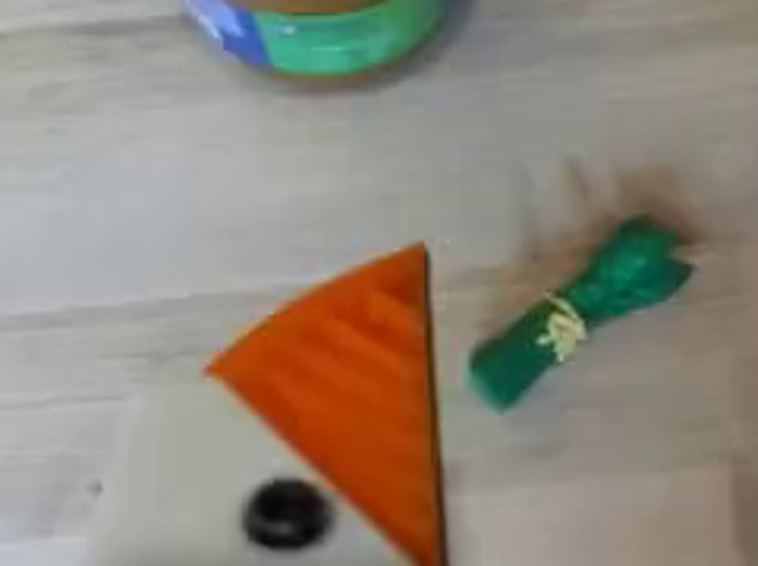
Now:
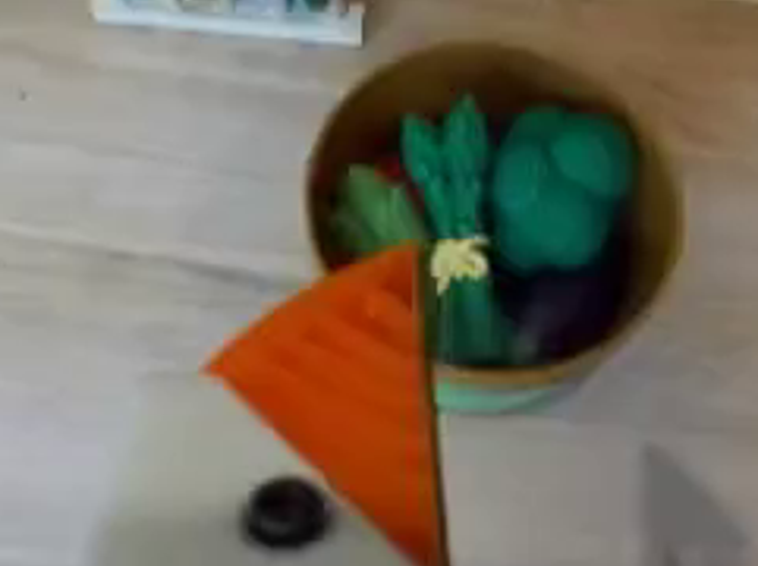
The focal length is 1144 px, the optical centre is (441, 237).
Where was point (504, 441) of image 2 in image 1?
[389, 106]
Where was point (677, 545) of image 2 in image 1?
[569, 154]
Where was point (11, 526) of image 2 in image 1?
out of view
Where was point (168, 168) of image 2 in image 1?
out of view
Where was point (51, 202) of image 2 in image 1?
out of view
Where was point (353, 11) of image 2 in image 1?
out of view
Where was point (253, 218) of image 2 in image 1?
out of view
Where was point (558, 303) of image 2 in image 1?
out of view
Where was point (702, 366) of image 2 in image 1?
out of view
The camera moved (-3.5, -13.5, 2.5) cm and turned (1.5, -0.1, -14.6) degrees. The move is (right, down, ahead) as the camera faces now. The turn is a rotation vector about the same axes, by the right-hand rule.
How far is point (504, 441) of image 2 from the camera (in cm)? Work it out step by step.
Match in image 1: (389, 106)
Lens distortion: small
Corrected for the turn = (389, 106) rotated by (-1.5, 0.1, 14.6) degrees = (422, 127)
Parallax in y = 127 - 441 = -314 px
Pixels from centre = 127 - 237 = -110 px
Depth = (focal length * move down - pixels from centre * move ahead) / parallax = (1144 * (-13.5) - (-110) * 2.5) / (-314) = (-15444 - (-275)) / (-314) = -15169 / (-314) = 48.3 cm
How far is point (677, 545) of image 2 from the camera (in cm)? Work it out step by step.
Match in image 1: (569, 154)
Lens distortion: small
Corrected for the turn = (569, 154) rotated by (-1.5, 0.1, 14.6) degrees = (584, 219)
Parallax in y = 219 - 545 = -326 px
Pixels from centre = 219 - 237 = -18 px
Depth = (focal length * move down - pixels from centre * move ahead) / parallax = (1144 * (-13.5) - (-18) * 2.5) / (-326) = (-15444 - (-45)) / (-326) = -15399 / (-326) = 47.2 cm
